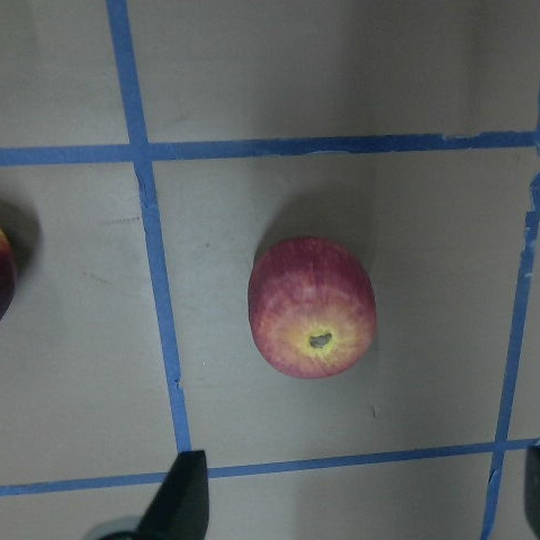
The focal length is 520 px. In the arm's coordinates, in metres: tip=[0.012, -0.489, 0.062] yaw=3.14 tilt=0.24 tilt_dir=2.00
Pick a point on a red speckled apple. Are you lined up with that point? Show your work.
Red speckled apple: at (313, 317)
Where the gripper would land: (327, 322)
Gap right in the picture ≈ -0.007 m
Gap up in the picture ≈ 0.003 m
Picture right, in the arm's axes = (cos(yaw), sin(yaw)) = (cos(3.14), sin(3.14)) = (-1.000, 0.002)
Picture up, in the arm's axes = (-sin(yaw), cos(yaw)) = (-0.002, -1.000)
Move = gap right · picture right + gap up · picture up = -0.007 · (-1.000, 0.002) + 0.003 · (-0.002, -1.000) = (0.007, -0.003) m
Target = tip + move = (0.012, -0.489) + (0.007, -0.003) = (0.019, -0.492) m
Length of the move = √(0.007² + (-0.003)²) = 0.008 m
Lined up (within 0.02 m)? 0.008 < 0.02, so yes
